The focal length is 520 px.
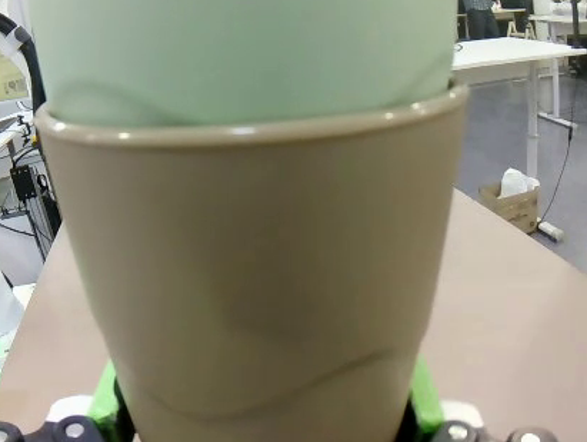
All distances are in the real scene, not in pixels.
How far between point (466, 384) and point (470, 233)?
10.45 inches

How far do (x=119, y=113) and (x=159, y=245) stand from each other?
0.019 meters

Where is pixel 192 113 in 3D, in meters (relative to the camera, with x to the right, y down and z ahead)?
(-0.013, -0.014, 0.063)

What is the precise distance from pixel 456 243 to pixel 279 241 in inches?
21.95

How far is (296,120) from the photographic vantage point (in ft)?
0.215

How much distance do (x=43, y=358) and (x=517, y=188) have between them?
2.445 meters

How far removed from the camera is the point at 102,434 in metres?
0.098

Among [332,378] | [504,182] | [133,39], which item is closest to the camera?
[133,39]

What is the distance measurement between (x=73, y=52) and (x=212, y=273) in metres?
0.037

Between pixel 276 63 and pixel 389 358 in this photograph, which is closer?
pixel 276 63

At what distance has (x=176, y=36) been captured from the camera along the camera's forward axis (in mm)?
59

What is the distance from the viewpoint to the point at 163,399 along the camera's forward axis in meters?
0.088

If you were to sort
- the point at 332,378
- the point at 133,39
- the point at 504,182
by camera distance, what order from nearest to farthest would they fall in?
1. the point at 133,39
2. the point at 332,378
3. the point at 504,182

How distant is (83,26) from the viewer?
0.061 metres

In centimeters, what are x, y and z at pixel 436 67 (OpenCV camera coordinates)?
(2.2, -2.3, 7.4)

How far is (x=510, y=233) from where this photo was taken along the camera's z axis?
1.940ft

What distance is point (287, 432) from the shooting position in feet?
0.288

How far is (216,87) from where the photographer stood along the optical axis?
62 mm

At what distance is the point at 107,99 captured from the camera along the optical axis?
65 millimetres

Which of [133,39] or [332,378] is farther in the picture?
[332,378]

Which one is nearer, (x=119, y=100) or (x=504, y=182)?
(x=119, y=100)

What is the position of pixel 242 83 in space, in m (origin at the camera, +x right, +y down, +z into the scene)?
(-0.006, -0.017, 0.062)
